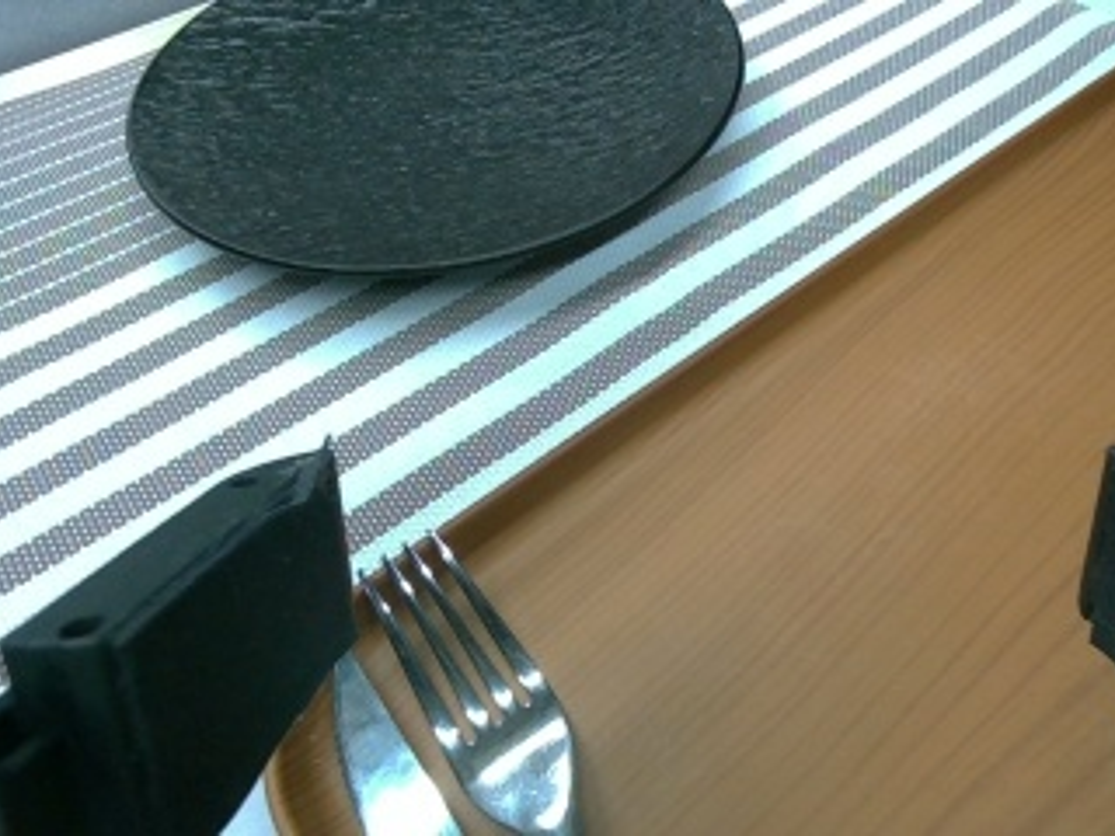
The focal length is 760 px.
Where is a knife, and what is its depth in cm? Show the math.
Position in the image: (395, 792)
Opposite edges: (348, 771), (407, 742)
Span in the image = √((407 − 348)² + (771 − 742)²) = 66 px
Actual span ≈ 1.2 cm
Distance from the camera = focal length × actual span ÷ span in the image = 760 × 1.2 ÷ 66 = 13.8 cm
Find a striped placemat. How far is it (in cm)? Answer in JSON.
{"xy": [144, 364], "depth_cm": 21.8}
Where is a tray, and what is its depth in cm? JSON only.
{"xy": [782, 566], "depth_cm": 17.4}
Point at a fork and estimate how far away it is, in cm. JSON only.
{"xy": [510, 754], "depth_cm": 15.0}
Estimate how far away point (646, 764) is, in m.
0.151
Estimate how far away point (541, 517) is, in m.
0.182
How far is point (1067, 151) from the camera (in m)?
0.259
